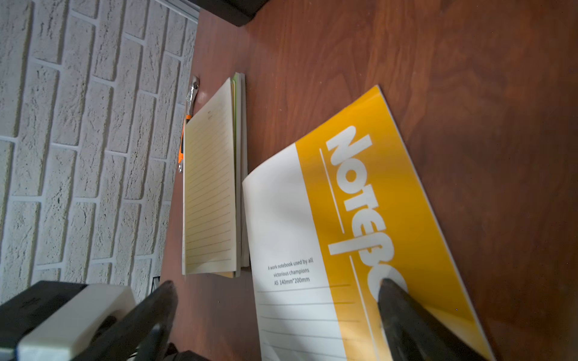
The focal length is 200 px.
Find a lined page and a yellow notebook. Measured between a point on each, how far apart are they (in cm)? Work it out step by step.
Lined page: at (209, 221), depth: about 23.1 cm
Yellow notebook: at (344, 228), depth: about 11.7 cm
Offset across the image: about 11.8 cm
Depth offset = 23.1 - 11.7 = 11.4 cm
Straight-line distance = sqrt(offset across the image^2 + depth offset^2) = sqrt(11.8^2 + 11.4^2) = 16.4 cm
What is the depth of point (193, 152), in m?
0.286
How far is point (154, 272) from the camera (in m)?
0.587
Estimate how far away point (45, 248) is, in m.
0.452
